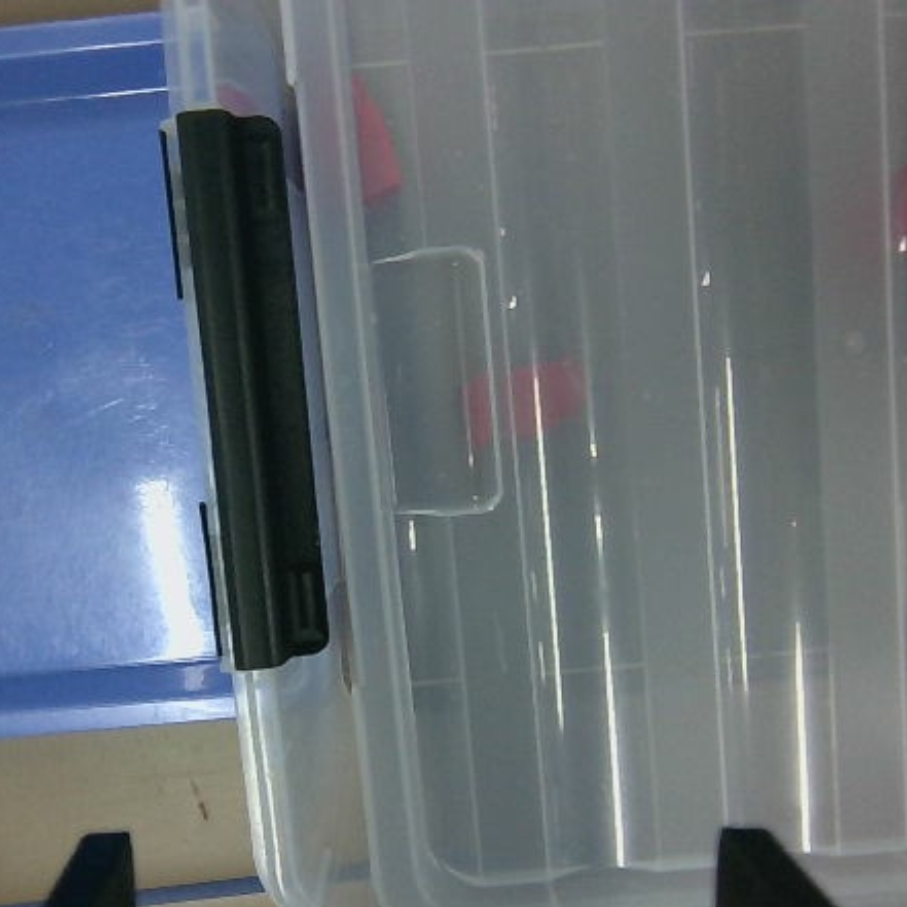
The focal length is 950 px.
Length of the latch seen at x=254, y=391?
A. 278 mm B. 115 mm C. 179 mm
C.
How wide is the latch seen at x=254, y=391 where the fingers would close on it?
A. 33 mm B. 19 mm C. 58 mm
A.
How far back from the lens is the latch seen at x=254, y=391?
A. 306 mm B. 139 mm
A.
